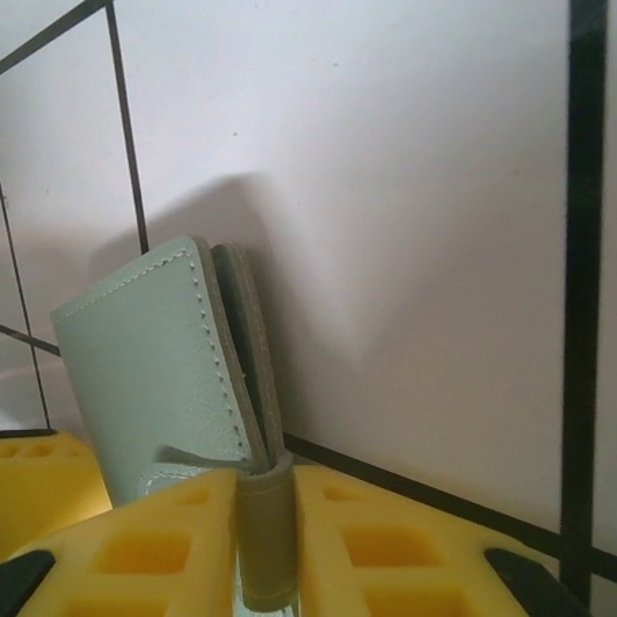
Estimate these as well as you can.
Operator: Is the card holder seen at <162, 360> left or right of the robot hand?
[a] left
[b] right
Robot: a
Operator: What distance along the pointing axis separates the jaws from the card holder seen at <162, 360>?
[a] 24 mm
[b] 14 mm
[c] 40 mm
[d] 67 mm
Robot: a
